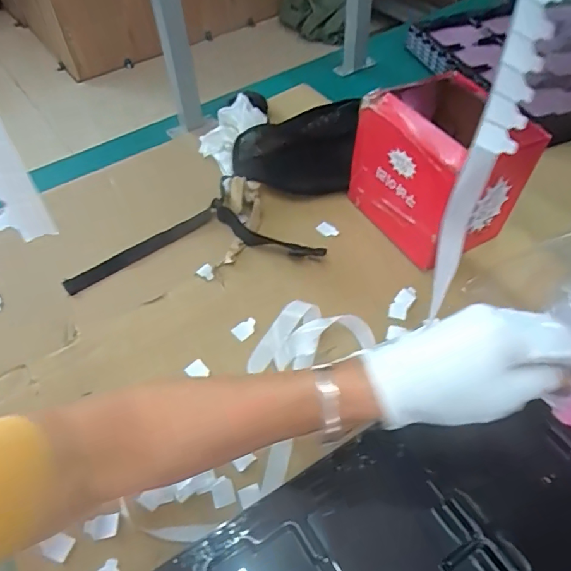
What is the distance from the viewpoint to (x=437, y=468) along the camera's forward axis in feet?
1.210

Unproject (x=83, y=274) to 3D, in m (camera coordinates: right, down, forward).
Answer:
(-0.230, -0.013, 0.552)

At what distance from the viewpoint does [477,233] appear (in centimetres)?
55.5

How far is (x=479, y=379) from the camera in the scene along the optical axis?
0.939 ft

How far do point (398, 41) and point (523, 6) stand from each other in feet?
2.114

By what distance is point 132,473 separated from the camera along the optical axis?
301 millimetres

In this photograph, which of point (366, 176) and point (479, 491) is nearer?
point (479, 491)

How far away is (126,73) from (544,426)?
2383 mm

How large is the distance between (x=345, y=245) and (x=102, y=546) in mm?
405

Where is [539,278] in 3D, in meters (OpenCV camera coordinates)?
(0.251, -0.007, 0.481)

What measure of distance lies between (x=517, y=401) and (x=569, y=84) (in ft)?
1.982

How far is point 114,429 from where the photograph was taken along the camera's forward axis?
297mm

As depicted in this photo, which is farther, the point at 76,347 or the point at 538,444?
the point at 76,347

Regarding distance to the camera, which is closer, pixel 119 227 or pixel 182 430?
pixel 182 430

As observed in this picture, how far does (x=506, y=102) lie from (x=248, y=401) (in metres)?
0.248

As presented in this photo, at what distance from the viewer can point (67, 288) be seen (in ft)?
1.779

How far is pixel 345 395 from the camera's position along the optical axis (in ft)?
0.989

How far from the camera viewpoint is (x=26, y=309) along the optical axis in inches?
20.56

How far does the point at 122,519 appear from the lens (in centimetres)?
39.5

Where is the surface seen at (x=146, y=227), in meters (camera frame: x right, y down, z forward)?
(-0.170, -0.071, 0.593)

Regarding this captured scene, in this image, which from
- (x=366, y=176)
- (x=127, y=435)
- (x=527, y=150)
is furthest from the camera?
(x=366, y=176)

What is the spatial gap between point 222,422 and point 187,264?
288 mm

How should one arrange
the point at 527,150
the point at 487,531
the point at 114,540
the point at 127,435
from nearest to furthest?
1. the point at 127,435
2. the point at 487,531
3. the point at 114,540
4. the point at 527,150
